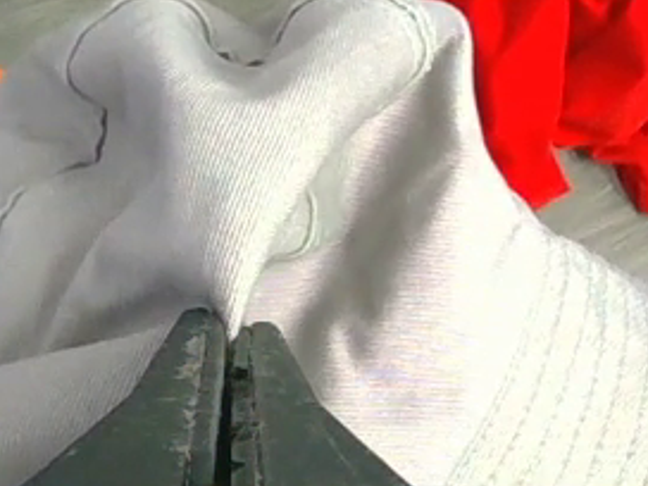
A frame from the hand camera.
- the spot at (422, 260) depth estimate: 198 millimetres
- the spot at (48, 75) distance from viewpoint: 187 millimetres
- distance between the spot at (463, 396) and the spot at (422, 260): 32 millimetres
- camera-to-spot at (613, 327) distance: 237 millimetres
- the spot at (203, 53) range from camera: 177 millimetres
